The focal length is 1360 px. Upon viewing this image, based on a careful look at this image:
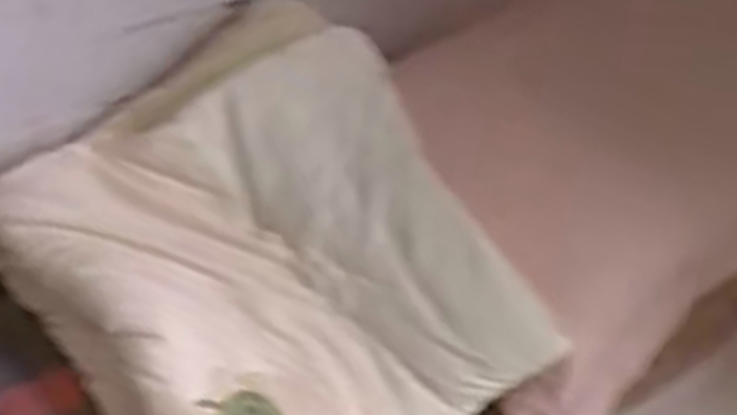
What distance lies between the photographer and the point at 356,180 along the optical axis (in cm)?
135.2

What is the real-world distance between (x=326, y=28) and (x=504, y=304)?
1.082 ft

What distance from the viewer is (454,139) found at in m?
1.517

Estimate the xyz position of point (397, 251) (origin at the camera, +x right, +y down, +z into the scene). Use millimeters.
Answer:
(27, 42, 1321)

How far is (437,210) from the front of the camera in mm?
1342

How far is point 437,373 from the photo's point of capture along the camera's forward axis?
1.311 metres

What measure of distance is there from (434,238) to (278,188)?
164mm

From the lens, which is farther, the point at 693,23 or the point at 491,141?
the point at 693,23

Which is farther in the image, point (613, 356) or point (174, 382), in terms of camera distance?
point (613, 356)

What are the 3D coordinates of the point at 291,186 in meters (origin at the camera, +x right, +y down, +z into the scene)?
(-0.077, -0.021, 1.351)

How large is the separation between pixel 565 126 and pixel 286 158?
39.7 centimetres

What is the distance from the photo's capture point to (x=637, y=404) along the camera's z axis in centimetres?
138.1

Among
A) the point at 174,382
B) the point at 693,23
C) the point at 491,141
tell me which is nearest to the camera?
the point at 174,382

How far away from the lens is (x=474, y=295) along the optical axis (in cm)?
131.3

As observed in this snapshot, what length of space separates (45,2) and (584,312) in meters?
0.629

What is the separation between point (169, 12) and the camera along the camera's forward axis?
4.824 ft

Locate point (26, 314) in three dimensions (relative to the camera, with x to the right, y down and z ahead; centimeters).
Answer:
(-35.3, 11.0, 138.0)

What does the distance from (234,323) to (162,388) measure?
0.095m

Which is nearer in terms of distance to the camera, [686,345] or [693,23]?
[686,345]

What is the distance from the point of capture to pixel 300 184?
1.347m

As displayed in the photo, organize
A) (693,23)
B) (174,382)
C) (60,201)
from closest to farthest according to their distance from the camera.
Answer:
(174,382)
(60,201)
(693,23)

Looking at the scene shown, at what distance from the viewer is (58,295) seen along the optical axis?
1.288m

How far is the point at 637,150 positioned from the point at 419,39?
0.938 ft
